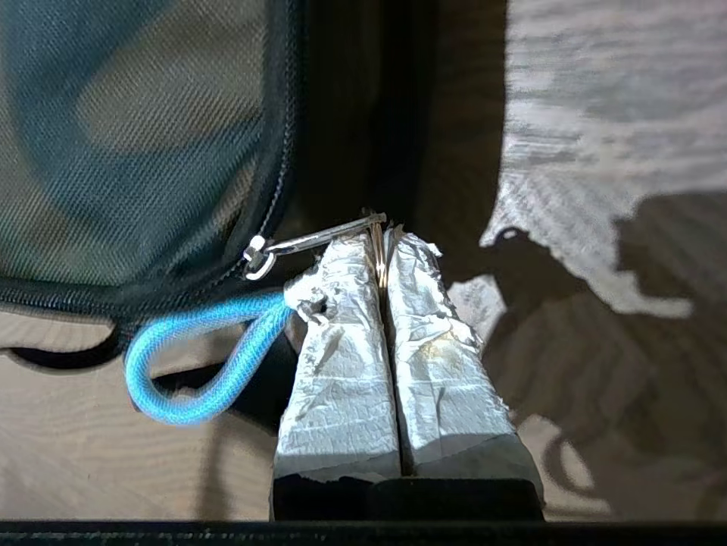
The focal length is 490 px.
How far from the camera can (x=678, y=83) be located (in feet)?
0.71

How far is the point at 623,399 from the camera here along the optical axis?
23.7 cm

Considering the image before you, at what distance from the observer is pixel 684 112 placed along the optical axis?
0.22 m

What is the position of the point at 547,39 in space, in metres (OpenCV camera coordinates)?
(0.084, -0.108, 0.231)

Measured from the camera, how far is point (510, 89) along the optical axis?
0.24 m

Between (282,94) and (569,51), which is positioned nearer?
(282,94)

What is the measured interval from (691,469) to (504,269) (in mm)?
122

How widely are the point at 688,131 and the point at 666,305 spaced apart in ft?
0.25

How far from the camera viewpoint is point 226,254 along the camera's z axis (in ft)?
0.41

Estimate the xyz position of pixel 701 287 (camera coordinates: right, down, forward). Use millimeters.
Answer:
(147, 6, 220)

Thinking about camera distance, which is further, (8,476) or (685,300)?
(8,476)

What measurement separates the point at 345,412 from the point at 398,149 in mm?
188

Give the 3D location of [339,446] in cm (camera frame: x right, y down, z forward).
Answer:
(-0.4, 2.7, 7.6)

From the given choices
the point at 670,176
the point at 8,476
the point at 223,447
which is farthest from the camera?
the point at 8,476

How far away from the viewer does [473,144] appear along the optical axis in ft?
0.81

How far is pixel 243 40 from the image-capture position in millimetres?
112

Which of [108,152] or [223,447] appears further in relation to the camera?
[223,447]

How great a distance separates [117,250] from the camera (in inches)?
5.17

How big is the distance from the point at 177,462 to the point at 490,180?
287mm

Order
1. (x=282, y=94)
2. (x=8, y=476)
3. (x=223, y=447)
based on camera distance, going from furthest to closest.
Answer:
(x=8, y=476), (x=223, y=447), (x=282, y=94)

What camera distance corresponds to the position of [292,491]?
0.07 meters

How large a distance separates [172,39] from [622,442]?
0.25 metres

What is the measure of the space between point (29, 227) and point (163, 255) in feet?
0.15
